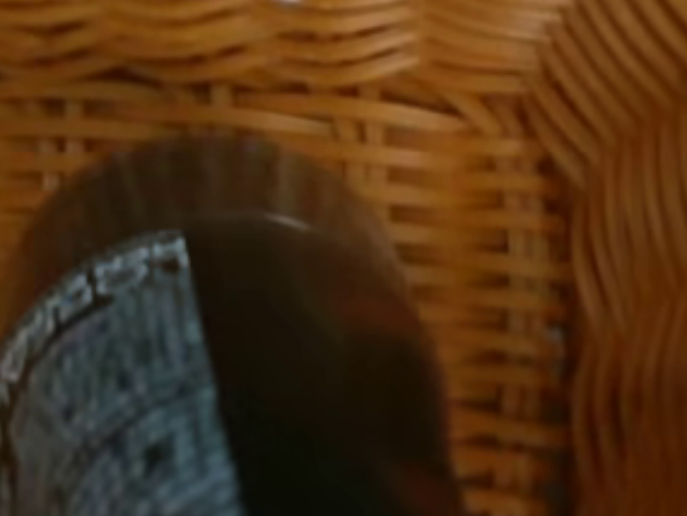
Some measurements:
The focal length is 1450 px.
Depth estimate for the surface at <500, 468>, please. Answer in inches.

The camera is 8.0 inches from the surface at <500, 468>.

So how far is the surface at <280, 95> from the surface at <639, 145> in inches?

It's about 2.0 inches.

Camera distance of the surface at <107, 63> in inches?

8.0 inches, roughly.

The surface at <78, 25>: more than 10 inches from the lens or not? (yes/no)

No

